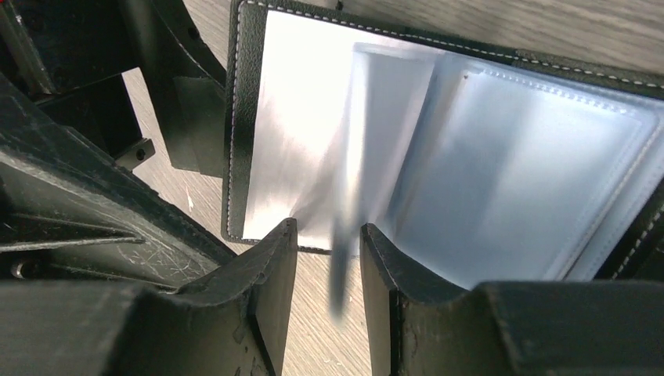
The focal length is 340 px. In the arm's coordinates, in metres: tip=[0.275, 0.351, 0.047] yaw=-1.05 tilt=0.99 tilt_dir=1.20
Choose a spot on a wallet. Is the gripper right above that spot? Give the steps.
Wallet: pixel (487, 144)
Spot straight below the gripper: (327, 227)
Gap right in the picture: about 0.061 m
Gap up in the picture: about 0.038 m
Picture right, in the arm's axes = (cos(yaw), sin(yaw)) = (cos(-1.05), sin(-1.05)) = (0.498, -0.867)
Picture up, in the arm's axes = (-sin(yaw), cos(yaw)) = (0.867, 0.498)
Move = gap right * picture right + gap up * picture up = 0.061 * (0.498, -0.867) + 0.038 * (0.867, 0.498) = (0.063, -0.034) m
New position = tip + move = (0.275, 0.351) + (0.063, -0.034) = (0.338, 0.317) m
Length of the move = sqrt(0.063^2 + (-0.034)^2) = 0.072 m
Lined up (within 0.02 m)? 0.072 >= 0.02, so no
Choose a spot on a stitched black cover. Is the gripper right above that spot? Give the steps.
Stitched black cover: pixel (644, 84)
Spot straight below the gripper: (327, 227)
Gap right in the picture: about 0.098 m
Gap up in the picture: about 0.056 m
Picture right, in the arm's axes = (cos(yaw), sin(yaw)) = (cos(-1.05), sin(-1.05)) = (0.498, -0.867)
Picture up, in the arm's axes = (-sin(yaw), cos(yaw)) = (0.867, 0.498)
Move = gap right * picture right + gap up * picture up = 0.098 * (0.498, -0.867) + 0.056 * (0.867, 0.498) = (0.097, -0.057) m
New position = tip + move = (0.275, 0.351) + (0.097, -0.057) = (0.372, 0.294) m
Length of the move = sqrt(0.097^2 + (-0.057)^2) = 0.113 m
Lined up (within 0.02 m)? 0.113 >= 0.02, so no
